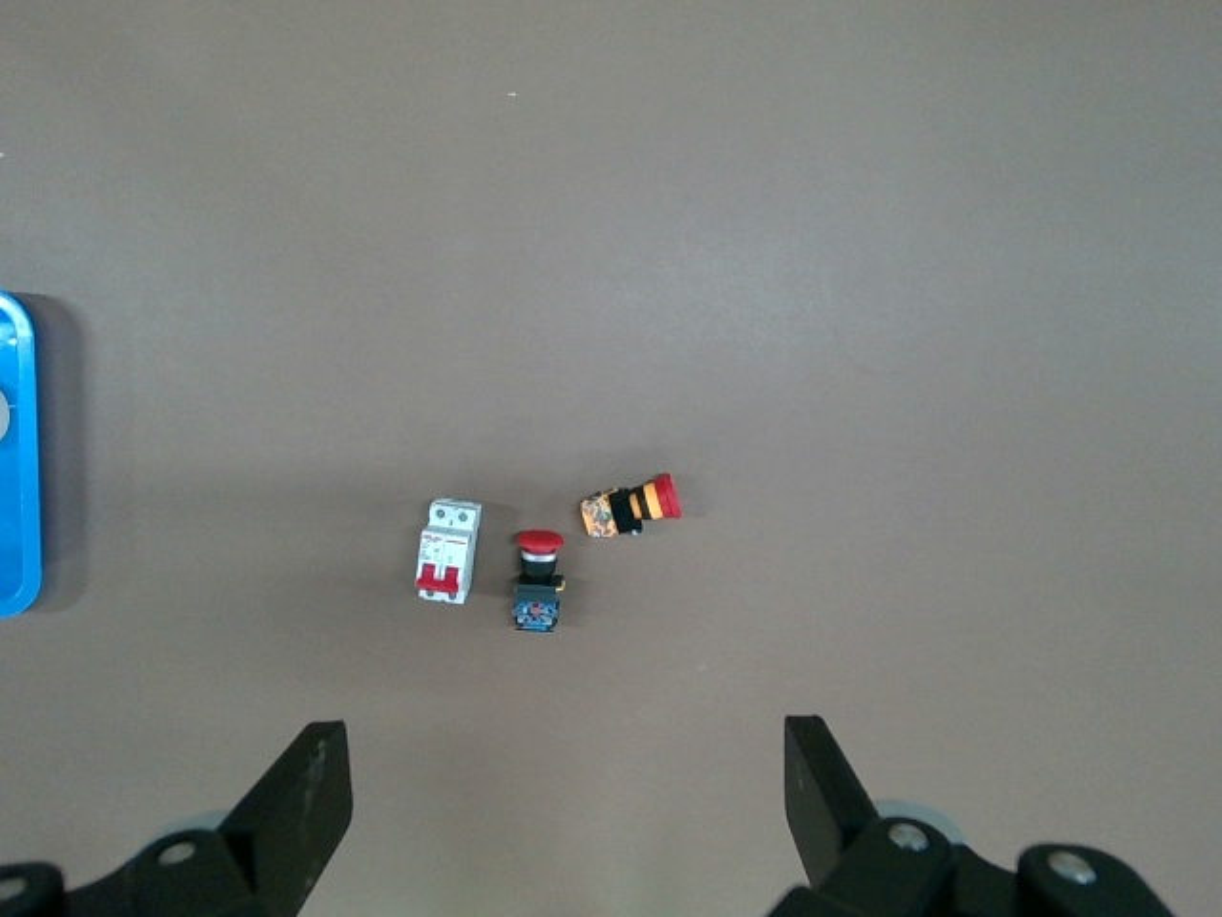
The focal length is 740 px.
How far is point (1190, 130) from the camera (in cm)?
58.2
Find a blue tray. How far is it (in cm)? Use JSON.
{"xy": [20, 392], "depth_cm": 56.7}
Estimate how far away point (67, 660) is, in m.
0.626
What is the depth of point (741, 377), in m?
0.602
